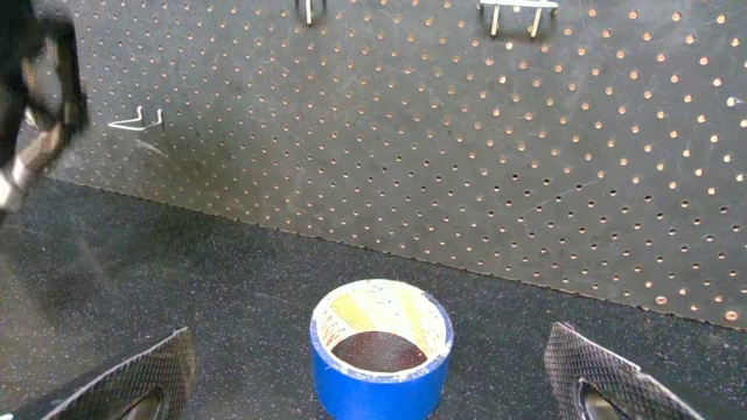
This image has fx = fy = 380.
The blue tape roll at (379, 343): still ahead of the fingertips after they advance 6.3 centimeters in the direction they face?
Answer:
yes
